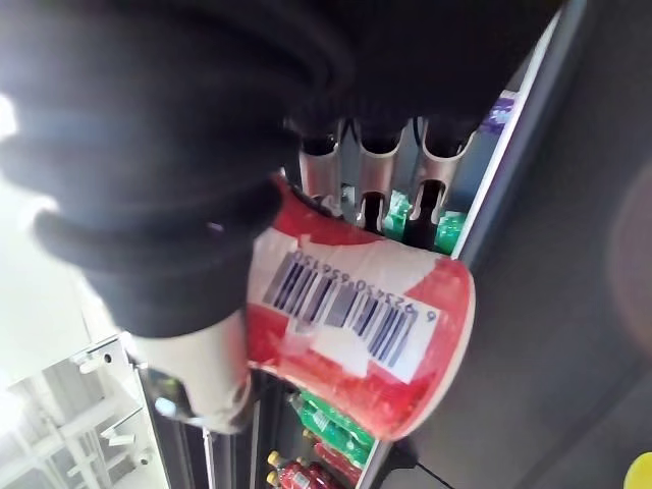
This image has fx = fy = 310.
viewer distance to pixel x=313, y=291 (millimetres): 99
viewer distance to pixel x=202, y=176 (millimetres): 53
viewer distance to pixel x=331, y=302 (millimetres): 98
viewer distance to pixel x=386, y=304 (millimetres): 100
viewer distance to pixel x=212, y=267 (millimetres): 65
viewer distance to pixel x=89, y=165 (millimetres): 49
